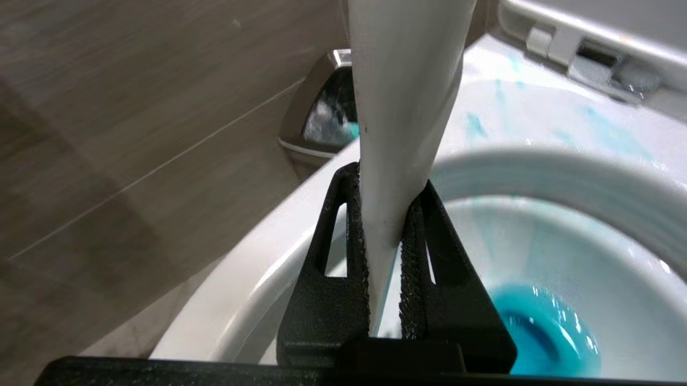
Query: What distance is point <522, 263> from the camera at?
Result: The camera is 328 mm from point <522, 263>.
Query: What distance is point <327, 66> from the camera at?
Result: The camera is 562 mm from point <327, 66>.
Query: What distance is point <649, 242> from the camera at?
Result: The camera is 244 mm from point <649, 242>.
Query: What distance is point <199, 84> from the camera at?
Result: The camera is 511 mm from point <199, 84>.
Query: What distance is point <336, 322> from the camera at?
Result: The camera is 71 mm from point <336, 322>.
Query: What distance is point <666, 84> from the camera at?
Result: The camera is 230 mm from point <666, 84>.
